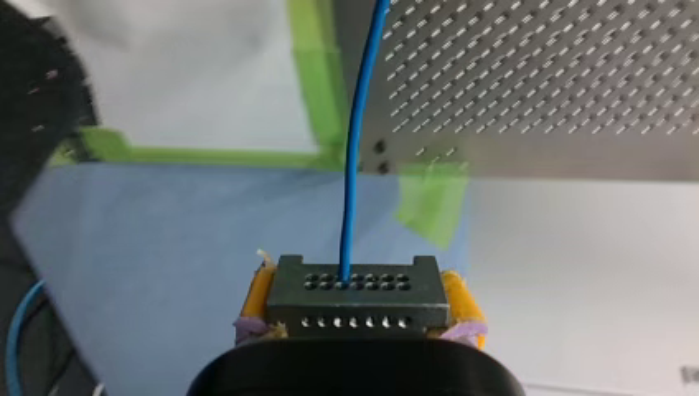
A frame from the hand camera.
When the point at column 332, row 119 and the point at column 632, row 195 are compared by distance to the camera, the closer is the point at column 332, row 119.
Comparing how far the point at column 58, row 155 and the point at column 355, row 70 are from the camera, the nearer is the point at column 355, row 70.
The distance between the lens and the point at column 48, row 223 is 72 cm.
The camera is separated from the point at column 261, row 75 by 47 cm.
In camera coordinates, the point at column 322, row 45 has a depth of 44 cm.
The estimated distance from the point at column 48, row 223 to the point at column 58, row 155 is 13 cm.
The vector from the point at column 355, row 70 to the point at column 261, row 75 has a length of 9 cm.
